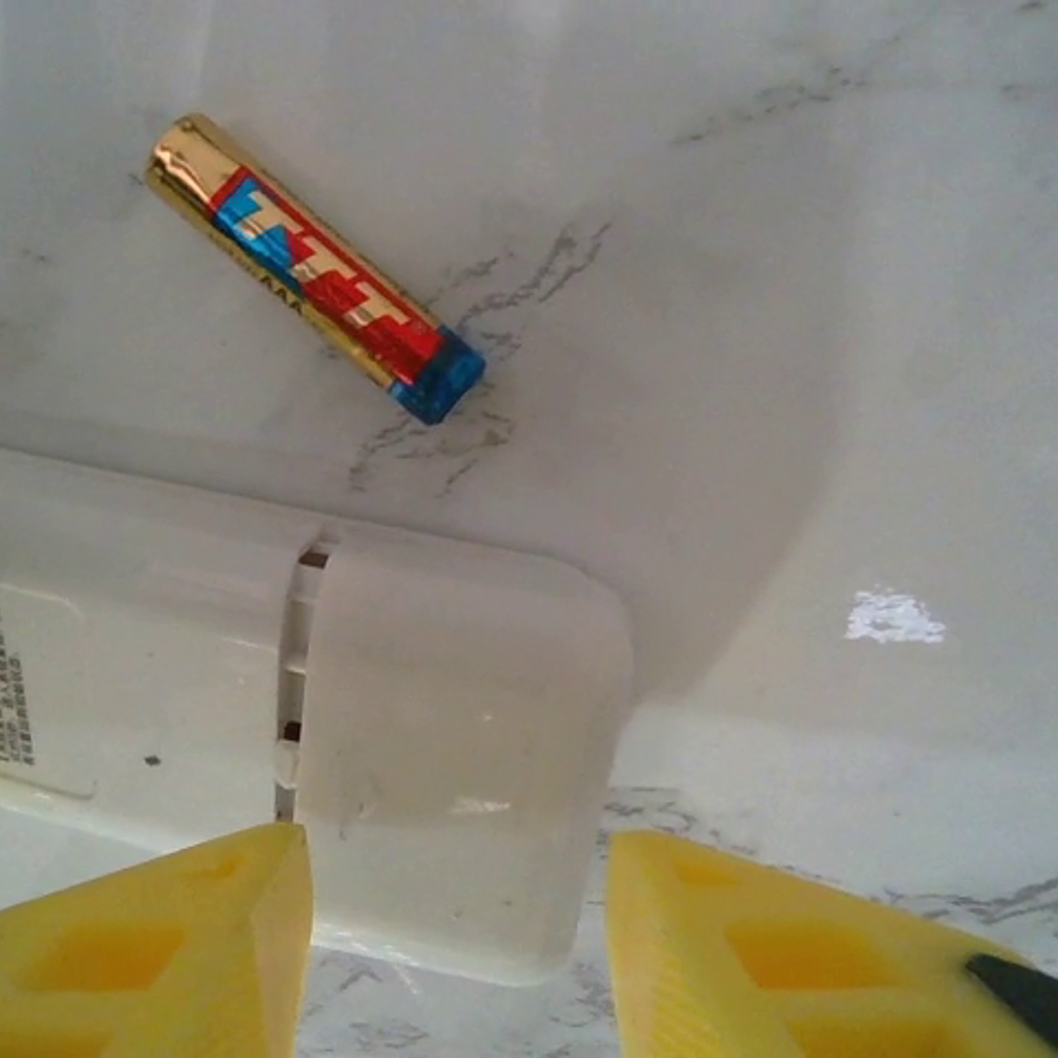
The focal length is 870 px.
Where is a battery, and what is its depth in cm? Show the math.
Location: (201, 170)
Edges: (163, 137), (460, 397)
Apparent size = sqrt((460 - 163)**2 + (397 - 137)**2) = 395 px
Physical size ~ 4.2 cm
Depth = focal length * physical size / apparent size = 870 * 4.2 / 395 = 9.3 cm
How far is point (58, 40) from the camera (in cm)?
9.9
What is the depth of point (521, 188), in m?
0.094
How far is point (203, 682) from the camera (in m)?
0.104
